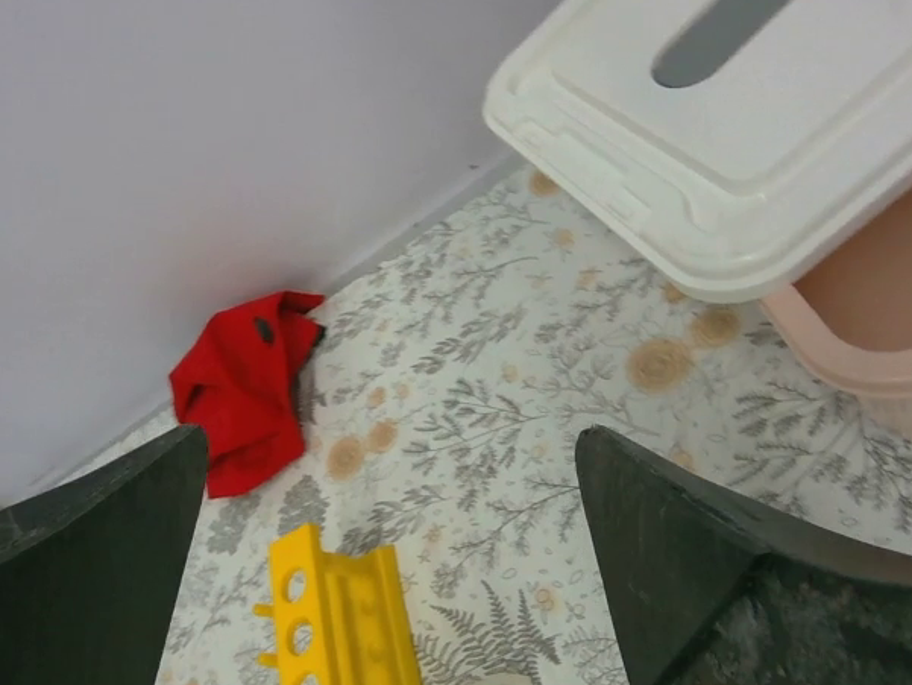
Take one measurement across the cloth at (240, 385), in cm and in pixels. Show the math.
True span ≈ 18.2 cm
Opposite edges: (224, 496), (253, 301)
Span in pixels = √((253 - 224)² + (496 - 301)²) = 197 px
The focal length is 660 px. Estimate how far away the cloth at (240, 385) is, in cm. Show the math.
Depth = focal length · true span / span in pixels = 660 · 18.2 / 197 = 61.0 cm
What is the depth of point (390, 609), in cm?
44.6
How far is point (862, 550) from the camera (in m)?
0.079
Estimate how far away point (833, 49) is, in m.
0.252
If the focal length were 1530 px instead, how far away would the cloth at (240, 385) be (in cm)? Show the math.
Depth = focal length · true span / span in pixels = 1530 · 18.2 / 197 = 141.4 cm
